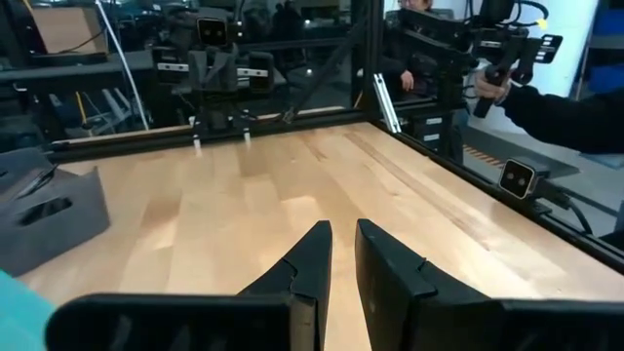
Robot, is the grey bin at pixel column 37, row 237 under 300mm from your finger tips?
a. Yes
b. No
b.
